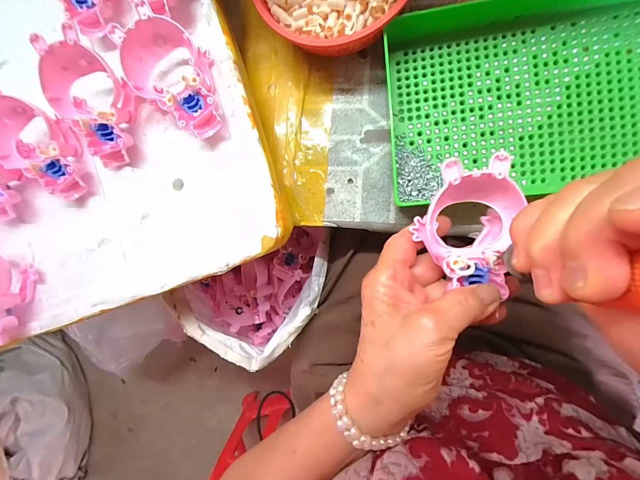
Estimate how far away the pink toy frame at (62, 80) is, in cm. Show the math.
Edge pixels: (33, 33), (130, 147)
Real span ~ 12.8 cm
Apparent span = sqrt((130 - 33)**2 + (147 - 33)**2) = 150 px
Focal length ~ 300 px
Depth = focal length * real span / apparent span = 300 * 12.8 / 150 = 25.6 cm
